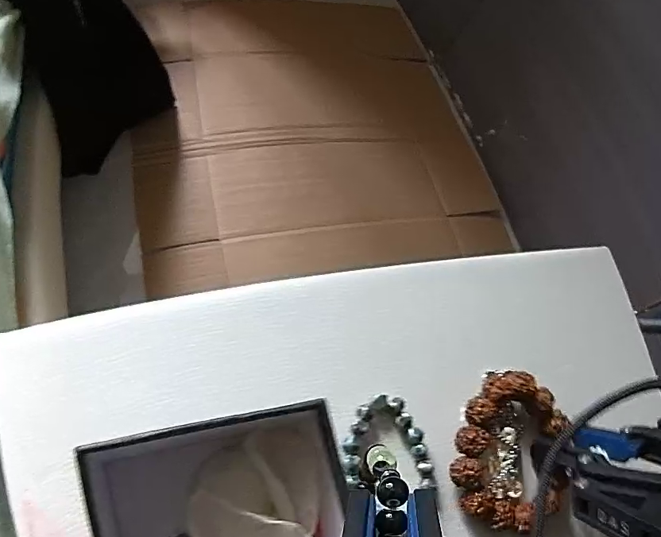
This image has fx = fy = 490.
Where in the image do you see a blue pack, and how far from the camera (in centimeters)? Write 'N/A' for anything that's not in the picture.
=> N/A
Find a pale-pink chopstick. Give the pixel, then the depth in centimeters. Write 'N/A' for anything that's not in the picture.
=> N/A
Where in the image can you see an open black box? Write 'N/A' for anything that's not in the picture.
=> 210,426
